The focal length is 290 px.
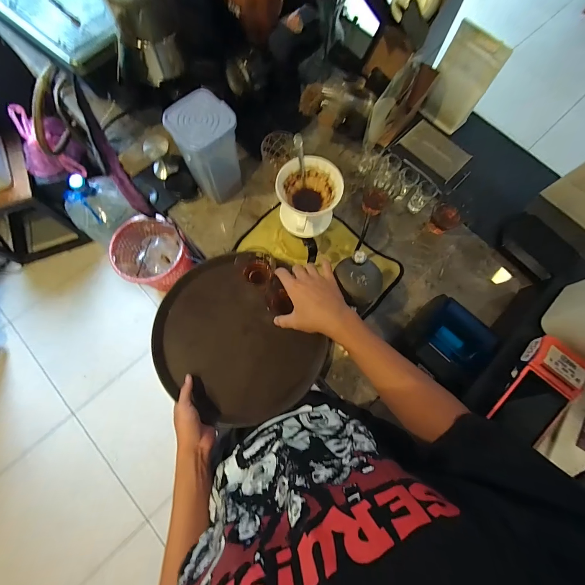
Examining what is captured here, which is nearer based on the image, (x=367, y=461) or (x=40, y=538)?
(x=367, y=461)

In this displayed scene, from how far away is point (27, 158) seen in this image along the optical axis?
1237 millimetres

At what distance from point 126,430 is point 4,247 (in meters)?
1.289

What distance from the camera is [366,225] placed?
550 millimetres

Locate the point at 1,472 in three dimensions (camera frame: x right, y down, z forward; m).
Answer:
(-1.311, 0.812, 1.302)

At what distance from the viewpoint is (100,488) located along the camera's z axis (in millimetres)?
1347

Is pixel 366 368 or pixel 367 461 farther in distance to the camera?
pixel 366 368

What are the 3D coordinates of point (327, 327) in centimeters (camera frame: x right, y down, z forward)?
(5.1, 5.0, 41.8)

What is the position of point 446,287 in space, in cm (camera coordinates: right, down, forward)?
(35.1, -1.2, 65.6)

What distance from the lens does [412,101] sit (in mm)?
686

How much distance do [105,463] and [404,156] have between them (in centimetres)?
174.7

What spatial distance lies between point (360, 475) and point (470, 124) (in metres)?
0.991

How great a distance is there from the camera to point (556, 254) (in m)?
0.643

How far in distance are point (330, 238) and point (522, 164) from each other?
0.546m

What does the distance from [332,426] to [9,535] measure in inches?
69.86

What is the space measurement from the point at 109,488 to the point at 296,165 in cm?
166.3

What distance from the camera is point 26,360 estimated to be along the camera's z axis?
145.2 centimetres

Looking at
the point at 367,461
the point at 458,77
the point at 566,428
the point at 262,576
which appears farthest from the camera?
the point at 458,77

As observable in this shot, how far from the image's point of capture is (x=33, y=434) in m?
1.363

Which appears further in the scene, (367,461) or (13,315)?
(13,315)

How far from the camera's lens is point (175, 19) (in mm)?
512

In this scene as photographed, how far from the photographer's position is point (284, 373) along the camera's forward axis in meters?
0.585

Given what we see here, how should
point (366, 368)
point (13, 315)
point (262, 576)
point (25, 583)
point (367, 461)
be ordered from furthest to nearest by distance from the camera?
1. point (13, 315)
2. point (25, 583)
3. point (366, 368)
4. point (367, 461)
5. point (262, 576)
